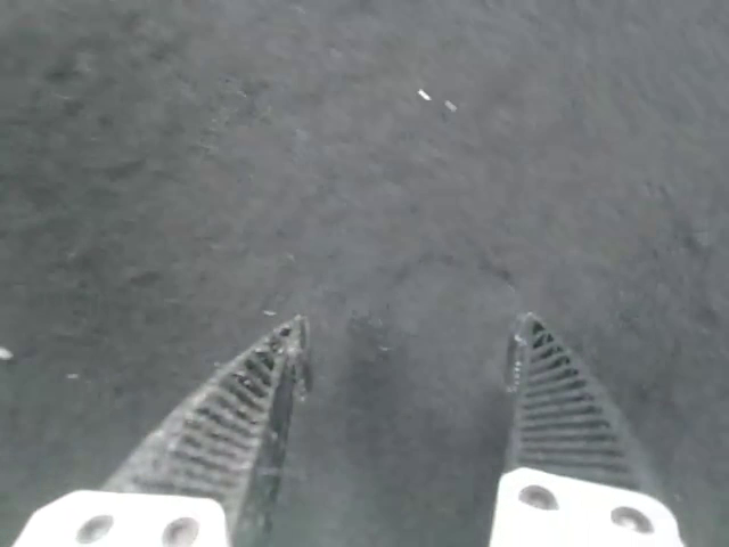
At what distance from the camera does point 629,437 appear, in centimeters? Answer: I'd say 9.0 cm.
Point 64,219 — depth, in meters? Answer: It's roughly 0.142 m from the lens.
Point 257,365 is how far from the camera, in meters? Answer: The camera is 0.109 m from point 257,365.
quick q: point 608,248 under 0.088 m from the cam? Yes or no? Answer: No.
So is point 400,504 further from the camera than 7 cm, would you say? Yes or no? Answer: Yes.
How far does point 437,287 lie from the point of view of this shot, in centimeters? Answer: Estimated at 14.9 cm.
